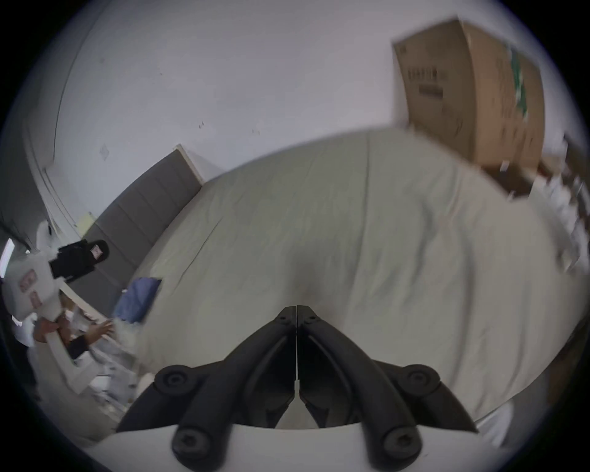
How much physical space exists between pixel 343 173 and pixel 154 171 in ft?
3.531

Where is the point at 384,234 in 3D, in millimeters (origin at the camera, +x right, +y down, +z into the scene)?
(177, -3, 317)

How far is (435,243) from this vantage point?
25.7 centimetres

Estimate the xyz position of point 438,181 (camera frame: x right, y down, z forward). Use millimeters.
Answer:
(387, -148, 352)

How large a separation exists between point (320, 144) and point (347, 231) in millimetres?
656

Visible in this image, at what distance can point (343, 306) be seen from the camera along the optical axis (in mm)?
254

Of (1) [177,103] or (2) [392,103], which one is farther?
(1) [177,103]

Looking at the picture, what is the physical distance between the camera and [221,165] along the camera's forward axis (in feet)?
3.695

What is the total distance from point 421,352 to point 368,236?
23.2cm

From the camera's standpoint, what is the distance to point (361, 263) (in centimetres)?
29.3

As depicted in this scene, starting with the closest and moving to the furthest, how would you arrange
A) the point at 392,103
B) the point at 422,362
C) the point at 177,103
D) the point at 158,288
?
1. the point at 422,362
2. the point at 158,288
3. the point at 392,103
4. the point at 177,103

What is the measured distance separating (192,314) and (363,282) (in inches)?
14.86

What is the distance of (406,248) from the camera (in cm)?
27.8

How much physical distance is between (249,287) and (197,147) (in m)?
1.177

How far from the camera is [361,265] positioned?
11.46 inches

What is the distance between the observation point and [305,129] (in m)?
0.896

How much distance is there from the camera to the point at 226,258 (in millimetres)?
435

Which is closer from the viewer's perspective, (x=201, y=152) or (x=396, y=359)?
(x=396, y=359)

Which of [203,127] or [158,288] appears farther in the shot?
[203,127]

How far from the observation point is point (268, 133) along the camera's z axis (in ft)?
3.070

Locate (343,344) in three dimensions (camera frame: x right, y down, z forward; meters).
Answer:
(0.020, 0.045, 0.062)

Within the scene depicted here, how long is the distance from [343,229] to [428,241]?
7.11 inches

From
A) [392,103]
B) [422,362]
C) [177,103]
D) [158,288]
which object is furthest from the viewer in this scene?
[177,103]
